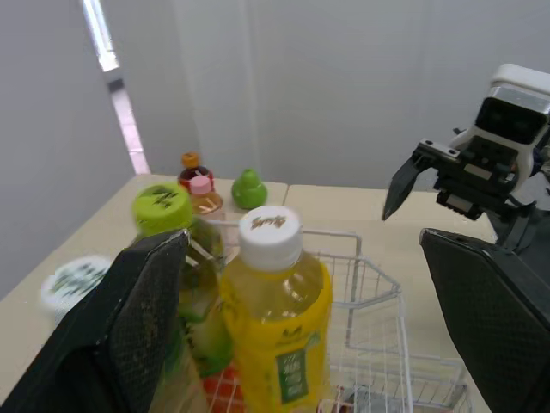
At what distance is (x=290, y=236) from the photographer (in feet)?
0.527

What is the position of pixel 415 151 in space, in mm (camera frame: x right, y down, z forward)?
(109, -44, 265)

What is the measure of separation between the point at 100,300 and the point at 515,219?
0.932ft

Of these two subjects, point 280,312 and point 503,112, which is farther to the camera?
point 503,112

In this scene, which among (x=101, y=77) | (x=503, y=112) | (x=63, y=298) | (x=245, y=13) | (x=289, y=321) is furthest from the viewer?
(x=245, y=13)

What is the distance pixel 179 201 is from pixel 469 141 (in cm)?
21.0

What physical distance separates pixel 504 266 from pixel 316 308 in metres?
0.112

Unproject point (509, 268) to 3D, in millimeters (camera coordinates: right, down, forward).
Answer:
(48, 12, 70)

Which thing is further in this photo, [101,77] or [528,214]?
[101,77]

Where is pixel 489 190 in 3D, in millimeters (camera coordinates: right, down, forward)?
(160, -14, 254)

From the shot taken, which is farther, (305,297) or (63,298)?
(305,297)

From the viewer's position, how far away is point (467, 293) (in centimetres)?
7.8

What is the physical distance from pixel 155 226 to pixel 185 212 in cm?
1.8

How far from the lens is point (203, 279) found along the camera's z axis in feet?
0.659

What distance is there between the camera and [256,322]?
0.165 meters

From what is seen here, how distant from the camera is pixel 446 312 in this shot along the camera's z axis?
8.8 centimetres

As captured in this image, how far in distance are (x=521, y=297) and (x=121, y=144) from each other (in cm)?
99.0

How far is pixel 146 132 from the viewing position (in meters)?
0.972

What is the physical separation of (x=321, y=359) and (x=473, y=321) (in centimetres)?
13.6

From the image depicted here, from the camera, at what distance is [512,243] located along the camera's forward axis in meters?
0.240

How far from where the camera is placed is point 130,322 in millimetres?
64

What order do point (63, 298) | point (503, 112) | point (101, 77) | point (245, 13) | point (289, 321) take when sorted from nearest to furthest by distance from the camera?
point (63, 298) < point (289, 321) < point (503, 112) < point (101, 77) < point (245, 13)

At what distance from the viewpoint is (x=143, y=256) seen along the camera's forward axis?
7.4cm
